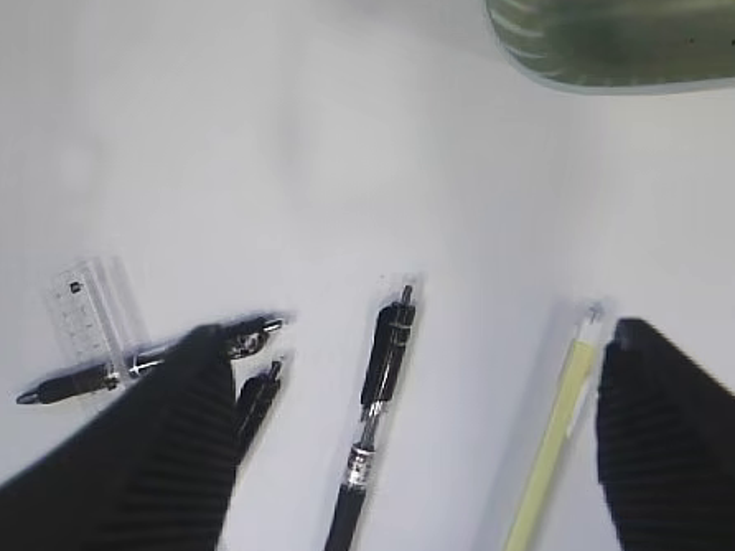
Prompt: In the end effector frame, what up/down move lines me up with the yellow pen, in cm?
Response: down: 14.4

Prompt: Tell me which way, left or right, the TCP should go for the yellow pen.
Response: right

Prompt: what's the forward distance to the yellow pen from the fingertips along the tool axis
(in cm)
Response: 16.8

